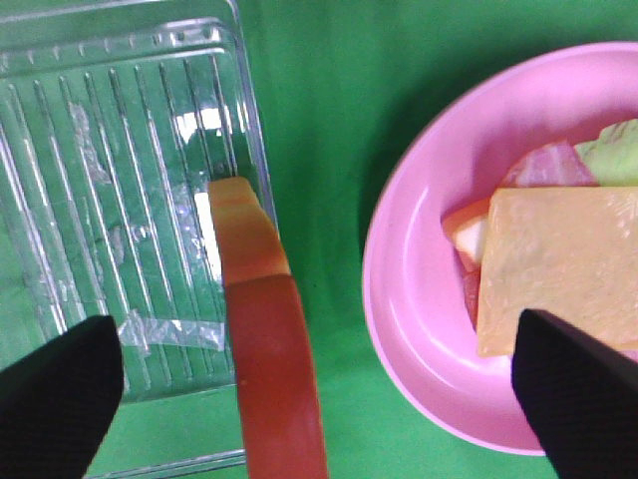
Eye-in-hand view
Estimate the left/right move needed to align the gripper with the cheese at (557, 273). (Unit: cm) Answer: right: 11.1 centimetres
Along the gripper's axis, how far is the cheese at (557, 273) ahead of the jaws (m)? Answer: 0.099 metres
